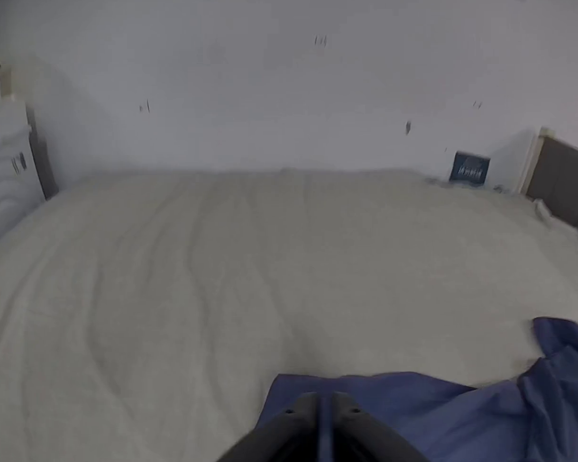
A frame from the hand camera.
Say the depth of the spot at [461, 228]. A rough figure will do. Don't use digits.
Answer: Fifty-six centimetres
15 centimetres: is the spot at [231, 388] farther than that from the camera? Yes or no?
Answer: Yes
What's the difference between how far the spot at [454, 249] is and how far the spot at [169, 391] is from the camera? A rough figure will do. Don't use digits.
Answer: Twenty-three centimetres
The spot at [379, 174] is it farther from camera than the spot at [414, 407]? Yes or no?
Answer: Yes
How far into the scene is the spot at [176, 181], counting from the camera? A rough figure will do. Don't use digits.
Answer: Eighty-four centimetres
